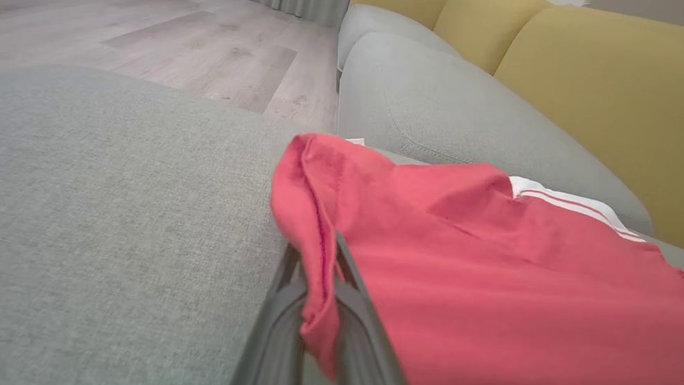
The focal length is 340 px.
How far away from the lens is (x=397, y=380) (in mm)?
60

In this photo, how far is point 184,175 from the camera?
21.6 cm

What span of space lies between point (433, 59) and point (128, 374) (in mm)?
1136

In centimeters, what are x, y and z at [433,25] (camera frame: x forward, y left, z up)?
(251.4, -64.3, 118.1)

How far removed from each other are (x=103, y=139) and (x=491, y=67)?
1678mm

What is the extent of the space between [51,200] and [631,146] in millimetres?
1033

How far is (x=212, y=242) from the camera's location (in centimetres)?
17.5

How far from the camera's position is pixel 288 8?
3273 millimetres

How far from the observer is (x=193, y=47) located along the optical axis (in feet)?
5.25

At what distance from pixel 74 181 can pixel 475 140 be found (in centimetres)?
56.4

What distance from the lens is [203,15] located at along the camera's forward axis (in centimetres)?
217.6

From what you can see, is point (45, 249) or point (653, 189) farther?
point (653, 189)

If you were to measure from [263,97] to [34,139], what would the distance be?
4.081 feet

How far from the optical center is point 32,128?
0.21 meters

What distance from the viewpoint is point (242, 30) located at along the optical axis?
2.18 m

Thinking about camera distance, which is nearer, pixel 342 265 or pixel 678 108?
pixel 342 265

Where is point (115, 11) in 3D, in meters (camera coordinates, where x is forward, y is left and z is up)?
(1.681, 1.168, 0.940)

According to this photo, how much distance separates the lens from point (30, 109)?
230 millimetres

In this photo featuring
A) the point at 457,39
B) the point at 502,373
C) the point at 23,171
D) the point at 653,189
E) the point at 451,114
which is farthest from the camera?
the point at 457,39

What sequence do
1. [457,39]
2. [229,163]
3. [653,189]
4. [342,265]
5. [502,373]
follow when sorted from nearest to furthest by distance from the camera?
[342,265] → [502,373] → [229,163] → [653,189] → [457,39]

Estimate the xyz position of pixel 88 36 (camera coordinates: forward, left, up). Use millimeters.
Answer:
(1308, 1032, 637)

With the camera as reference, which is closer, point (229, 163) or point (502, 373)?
point (502, 373)

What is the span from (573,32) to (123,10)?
2029 millimetres
